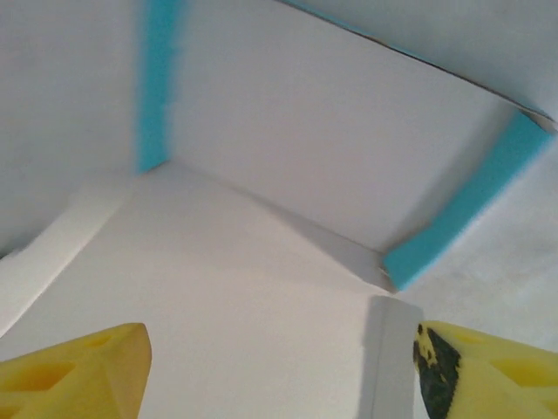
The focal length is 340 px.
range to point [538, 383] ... 6.8 cm
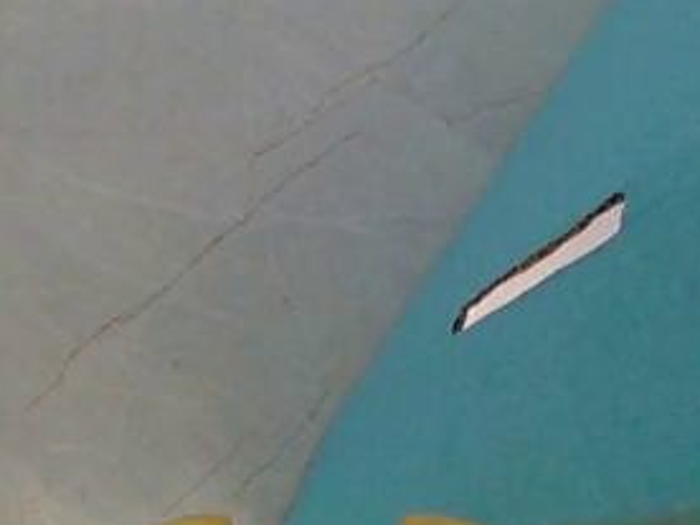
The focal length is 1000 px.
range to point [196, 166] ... 16.3 cm
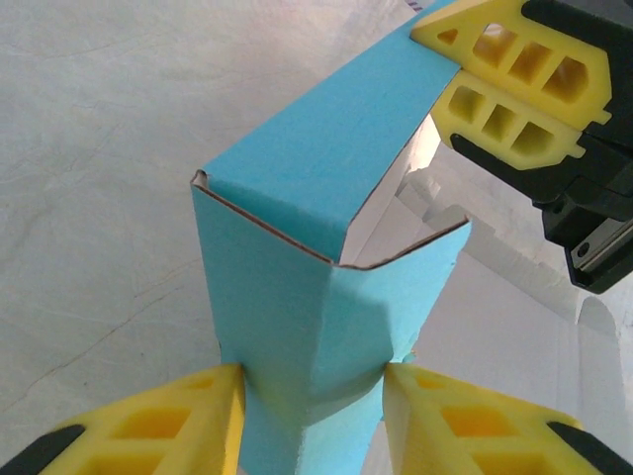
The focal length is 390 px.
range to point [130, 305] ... 16.2 cm
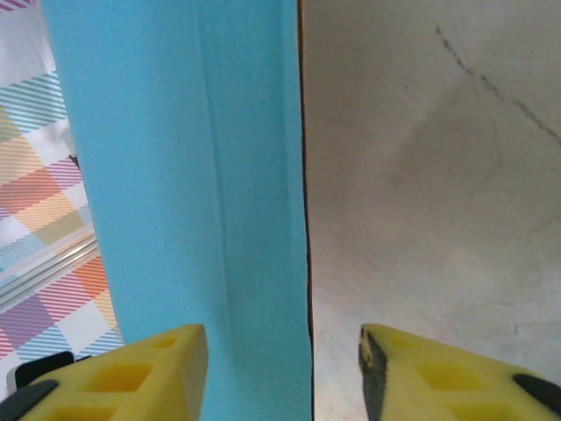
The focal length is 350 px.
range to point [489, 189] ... 8.6 cm
